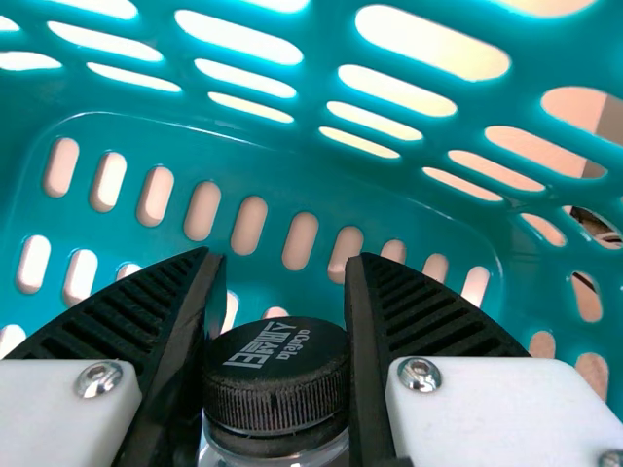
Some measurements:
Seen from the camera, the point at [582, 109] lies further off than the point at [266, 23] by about 0.083 m.
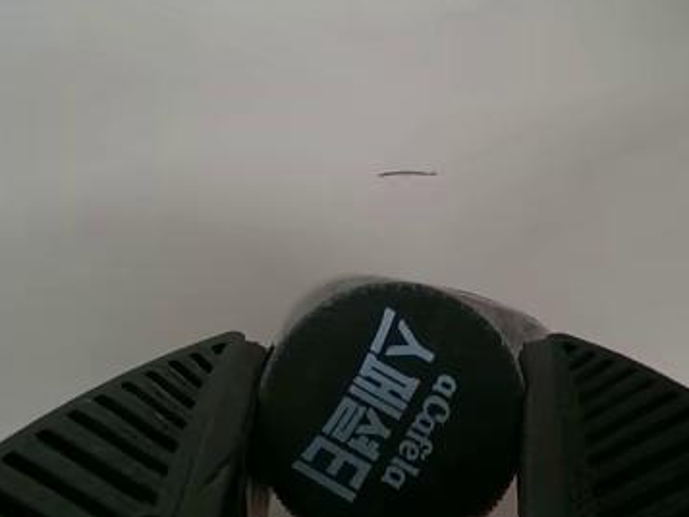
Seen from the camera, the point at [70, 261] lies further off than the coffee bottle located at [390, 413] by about 0.203 m.
